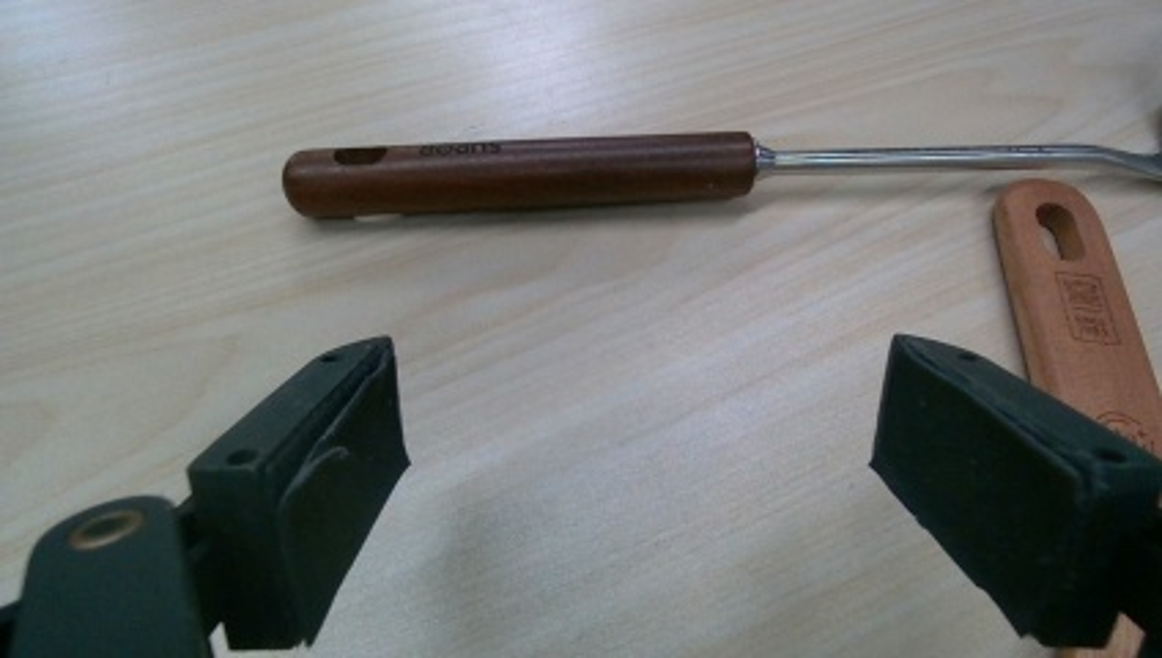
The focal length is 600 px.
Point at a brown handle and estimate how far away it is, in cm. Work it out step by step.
Pixel: (524, 171)
Opposite edges: (283, 185), (1115, 148)
Span in pixels = √((1115 - 283)² + (185 - 148)²) = 833 px
True span ≈ 23.9 cm
Depth = focal length × true span / span in pixels = 600 × 23.9 / 833 = 17.2 cm
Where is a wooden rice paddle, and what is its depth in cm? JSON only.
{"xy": [1083, 313], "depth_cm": 14.4}
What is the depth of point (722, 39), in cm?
21.1
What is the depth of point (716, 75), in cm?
20.2
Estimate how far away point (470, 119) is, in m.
0.191
